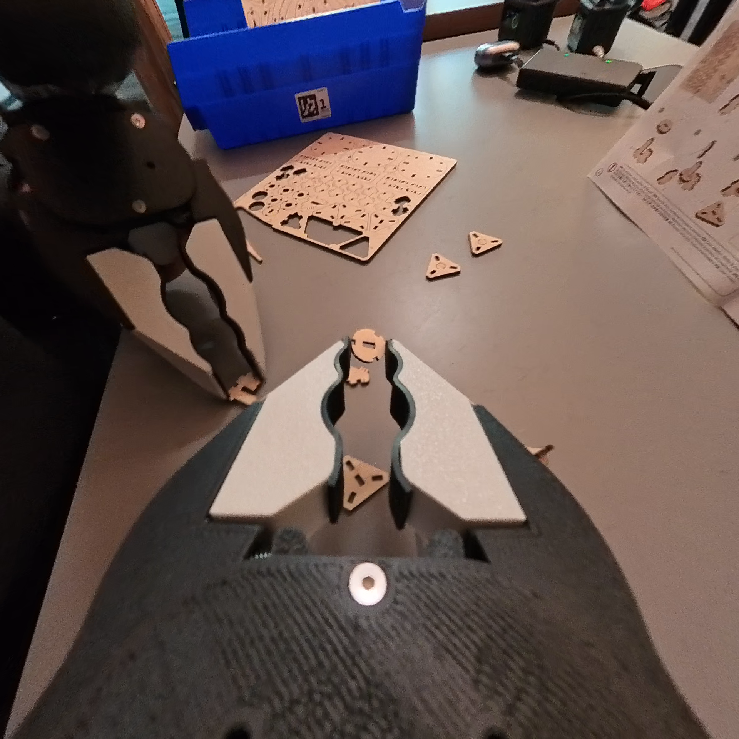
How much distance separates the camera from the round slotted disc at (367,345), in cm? ~15.4 centimetres.
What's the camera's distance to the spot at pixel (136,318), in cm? ~16.9 centimetres.
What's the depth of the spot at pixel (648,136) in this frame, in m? ~0.266 metres.
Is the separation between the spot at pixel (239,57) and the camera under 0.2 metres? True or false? False.
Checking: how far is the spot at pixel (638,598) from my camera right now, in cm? ~14.2 centimetres.
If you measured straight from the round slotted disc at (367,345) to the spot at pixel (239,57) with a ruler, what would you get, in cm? ~39.3 centimetres.
